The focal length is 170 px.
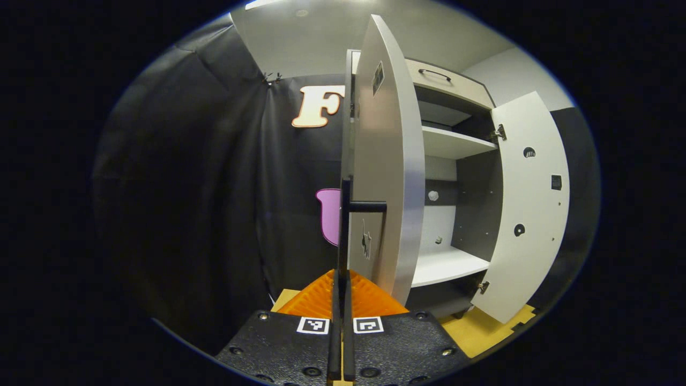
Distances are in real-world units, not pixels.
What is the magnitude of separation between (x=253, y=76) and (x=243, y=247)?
87.7 cm

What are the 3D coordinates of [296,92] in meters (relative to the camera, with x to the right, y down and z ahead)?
(-0.255, -0.637, 0.755)

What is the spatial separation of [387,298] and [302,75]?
1.132 m

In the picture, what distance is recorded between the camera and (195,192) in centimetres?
34.7

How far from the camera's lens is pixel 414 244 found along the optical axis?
117 millimetres

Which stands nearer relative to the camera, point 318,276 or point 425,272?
point 425,272

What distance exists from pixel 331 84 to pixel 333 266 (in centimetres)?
108.4

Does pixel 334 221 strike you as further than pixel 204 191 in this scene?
Yes

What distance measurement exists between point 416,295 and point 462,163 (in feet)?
2.100

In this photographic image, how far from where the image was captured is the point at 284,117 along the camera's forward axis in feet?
2.454

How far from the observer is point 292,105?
0.751 metres

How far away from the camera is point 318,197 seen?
0.759 m

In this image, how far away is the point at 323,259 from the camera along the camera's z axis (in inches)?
30.32

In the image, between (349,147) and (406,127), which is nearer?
(406,127)

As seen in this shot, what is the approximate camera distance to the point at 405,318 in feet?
0.198

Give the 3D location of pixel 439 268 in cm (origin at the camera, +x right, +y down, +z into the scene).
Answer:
(30.1, 26.1, 43.0)

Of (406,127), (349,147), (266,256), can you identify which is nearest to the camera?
(406,127)

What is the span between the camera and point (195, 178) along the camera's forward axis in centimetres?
34.5

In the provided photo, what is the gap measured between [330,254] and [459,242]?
0.590 metres

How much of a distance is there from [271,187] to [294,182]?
0.115 m

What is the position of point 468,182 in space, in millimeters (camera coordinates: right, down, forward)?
(499, -58, 547)

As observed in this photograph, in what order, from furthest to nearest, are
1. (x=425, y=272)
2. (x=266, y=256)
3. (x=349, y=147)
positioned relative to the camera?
(x=266, y=256) > (x=425, y=272) > (x=349, y=147)

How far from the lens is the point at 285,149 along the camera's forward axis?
2.449ft
